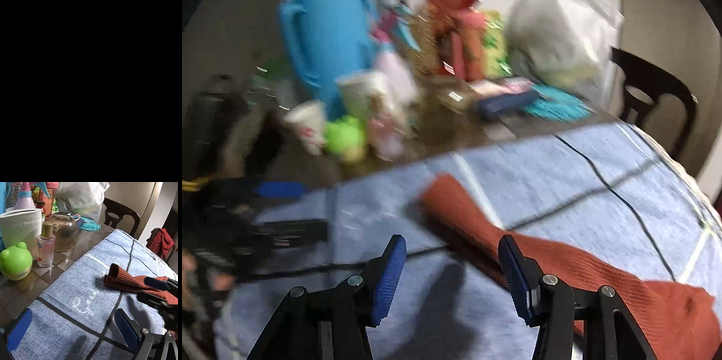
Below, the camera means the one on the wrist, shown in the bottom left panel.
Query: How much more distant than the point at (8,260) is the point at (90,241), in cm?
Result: The difference in camera distance, the point at (90,241) minus the point at (8,260), is 22.9 centimetres.
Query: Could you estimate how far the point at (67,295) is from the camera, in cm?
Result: In this image, the depth of the point at (67,295) is roughly 15.2 centimetres.
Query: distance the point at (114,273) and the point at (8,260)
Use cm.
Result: The segment joining the point at (114,273) and the point at (8,260) has a length of 18.5 centimetres.
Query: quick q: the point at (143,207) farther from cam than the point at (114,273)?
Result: yes
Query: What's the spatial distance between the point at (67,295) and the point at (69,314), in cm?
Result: The straight-line distance between the point at (67,295) and the point at (69,314) is 3.3 centimetres.
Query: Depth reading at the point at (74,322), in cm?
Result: The point at (74,322) appears at a camera distance of 12.6 centimetres.
